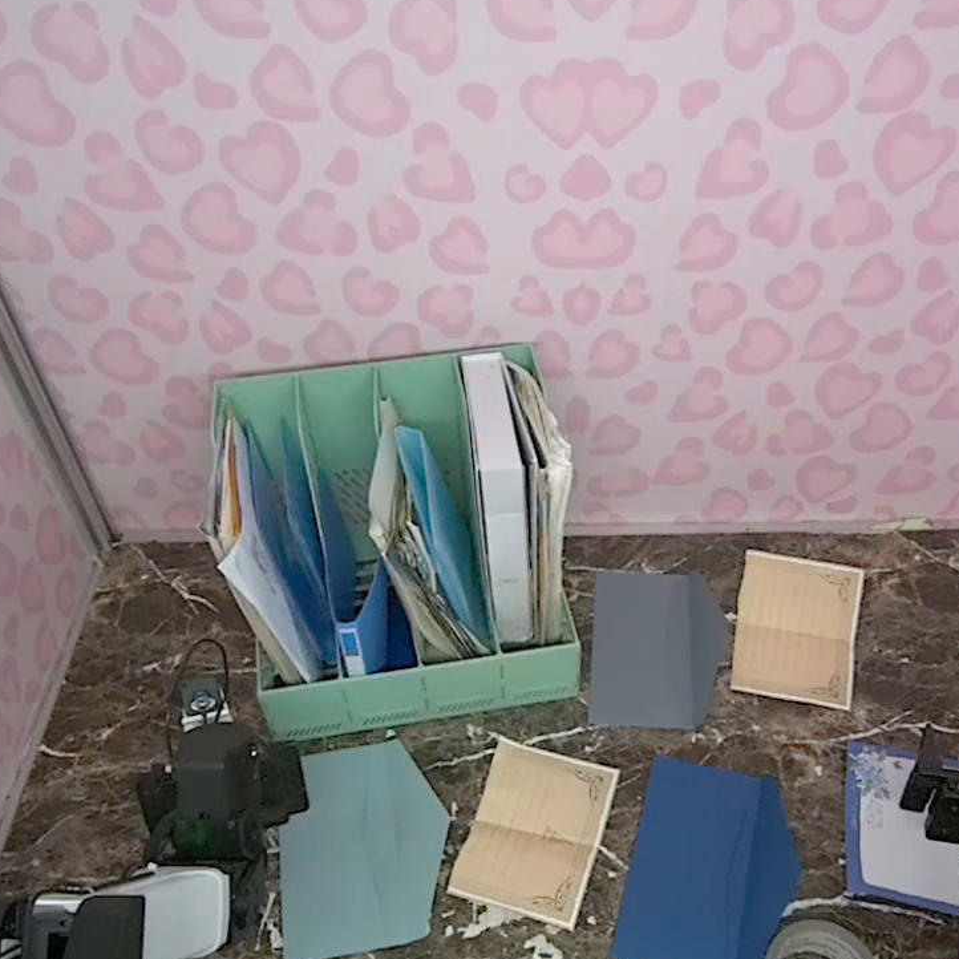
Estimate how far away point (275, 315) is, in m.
1.044
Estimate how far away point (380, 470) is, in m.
0.946
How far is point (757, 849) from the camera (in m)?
0.966
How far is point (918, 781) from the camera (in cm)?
84.7
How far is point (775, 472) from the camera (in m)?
1.215
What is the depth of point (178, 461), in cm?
118.7
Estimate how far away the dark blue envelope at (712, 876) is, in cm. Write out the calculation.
Actual span ≈ 15.5 cm
Endpoints: (630, 859), (795, 892)
Span in pixels = √((795 - 630)² + (892 - 859)²) = 168 px
Focal length ≈ 990 px
Distance = focal length · actual span / span in pixels = 990 · 15.5 / 168 = 91.3 cm
